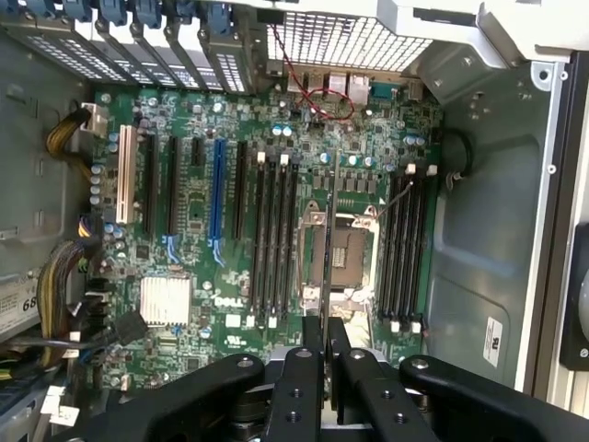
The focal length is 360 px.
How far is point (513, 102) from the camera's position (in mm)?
232

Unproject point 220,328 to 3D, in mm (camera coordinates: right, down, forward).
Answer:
(-71, 99, 347)

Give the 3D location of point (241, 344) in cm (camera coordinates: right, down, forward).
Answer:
(-5.1, 11.6, 35.0)

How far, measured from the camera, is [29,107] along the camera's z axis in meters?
0.255

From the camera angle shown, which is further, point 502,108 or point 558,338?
point 502,108

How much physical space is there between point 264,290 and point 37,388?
0.667ft

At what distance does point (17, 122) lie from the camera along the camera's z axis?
0.796 feet

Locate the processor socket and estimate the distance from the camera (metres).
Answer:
[349, 253], 0.346 metres

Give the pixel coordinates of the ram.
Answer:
(329, 231)

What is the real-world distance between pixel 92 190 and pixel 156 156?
0.212 ft

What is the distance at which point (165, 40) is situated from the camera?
0.744ft

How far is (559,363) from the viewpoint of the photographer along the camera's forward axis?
203 mm

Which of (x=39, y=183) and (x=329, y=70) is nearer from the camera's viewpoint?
(x=39, y=183)

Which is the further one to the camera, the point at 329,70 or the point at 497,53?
the point at 329,70

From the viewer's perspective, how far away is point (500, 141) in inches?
9.93

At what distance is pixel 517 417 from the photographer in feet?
0.259

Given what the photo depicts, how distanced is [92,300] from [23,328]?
5.7 cm

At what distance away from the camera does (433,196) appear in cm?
34.6

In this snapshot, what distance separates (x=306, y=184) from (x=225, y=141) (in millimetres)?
84
